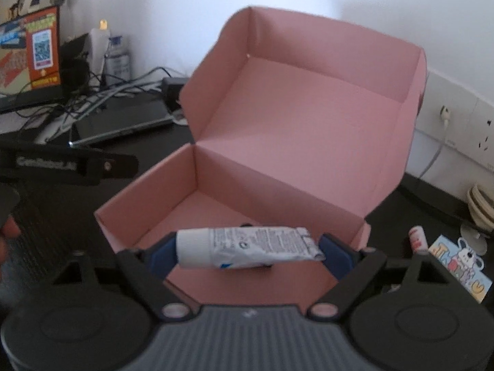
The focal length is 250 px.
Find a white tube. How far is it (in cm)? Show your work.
Pixel: (246, 248)
Edge pixels: (244, 226), (245, 268)
Size in the image = sqrt((245 - 244)^2 + (268 - 226)^2) = 42 px
Actual size ≈ 2.2 cm
Depth = focal length * actual size / size in the image = 250 * 2.2 / 42 = 13.1 cm
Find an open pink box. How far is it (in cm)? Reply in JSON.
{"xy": [301, 135], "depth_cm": 20.8}
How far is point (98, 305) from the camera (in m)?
0.051
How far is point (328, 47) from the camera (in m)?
0.197
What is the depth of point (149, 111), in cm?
38.2
